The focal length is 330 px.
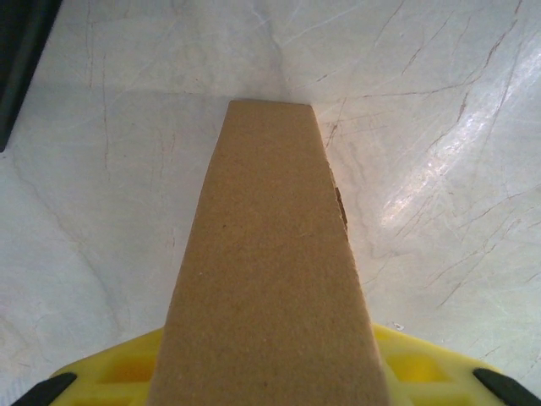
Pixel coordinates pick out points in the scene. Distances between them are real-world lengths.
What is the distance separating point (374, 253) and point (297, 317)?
148 mm

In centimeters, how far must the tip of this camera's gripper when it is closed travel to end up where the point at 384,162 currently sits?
10.4

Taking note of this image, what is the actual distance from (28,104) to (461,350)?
0.318m

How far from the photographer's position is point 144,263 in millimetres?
234

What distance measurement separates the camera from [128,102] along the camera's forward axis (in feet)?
0.528

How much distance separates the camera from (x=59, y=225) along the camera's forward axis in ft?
0.729

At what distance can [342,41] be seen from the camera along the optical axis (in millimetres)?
132

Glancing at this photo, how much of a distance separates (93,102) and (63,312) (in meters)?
0.215

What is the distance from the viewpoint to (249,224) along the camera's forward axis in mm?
79

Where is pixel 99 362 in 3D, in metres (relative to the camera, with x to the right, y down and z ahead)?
(-0.033, 0.031, 0.065)

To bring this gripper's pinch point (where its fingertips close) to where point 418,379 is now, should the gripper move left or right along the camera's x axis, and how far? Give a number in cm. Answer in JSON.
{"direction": "right", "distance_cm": 2.9}

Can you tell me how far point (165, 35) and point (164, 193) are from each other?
0.085 metres

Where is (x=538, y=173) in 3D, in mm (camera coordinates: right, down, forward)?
(126, -14, 153)

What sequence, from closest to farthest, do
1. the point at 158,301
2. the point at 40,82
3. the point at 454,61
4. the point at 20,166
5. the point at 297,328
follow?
the point at 297,328 < the point at 454,61 < the point at 40,82 < the point at 20,166 < the point at 158,301

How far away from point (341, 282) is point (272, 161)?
4.9cm

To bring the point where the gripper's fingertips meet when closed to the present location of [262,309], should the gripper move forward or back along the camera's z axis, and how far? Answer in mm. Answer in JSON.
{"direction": "back", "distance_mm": 31}

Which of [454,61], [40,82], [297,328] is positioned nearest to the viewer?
[297,328]

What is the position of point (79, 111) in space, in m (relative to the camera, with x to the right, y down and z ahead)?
(-0.095, -0.047, 0.168)

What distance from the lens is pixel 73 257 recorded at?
241mm

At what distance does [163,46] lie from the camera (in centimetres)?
14.3

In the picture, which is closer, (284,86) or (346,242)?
(346,242)

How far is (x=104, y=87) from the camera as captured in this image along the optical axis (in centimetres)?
15.8

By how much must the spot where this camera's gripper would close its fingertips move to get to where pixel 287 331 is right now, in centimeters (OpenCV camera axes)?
(0.2, -1.3, -3.5)

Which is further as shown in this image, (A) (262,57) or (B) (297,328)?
(A) (262,57)

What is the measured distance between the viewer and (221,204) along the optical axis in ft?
0.278

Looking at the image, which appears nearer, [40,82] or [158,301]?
[40,82]

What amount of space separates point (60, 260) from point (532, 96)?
29.8 cm
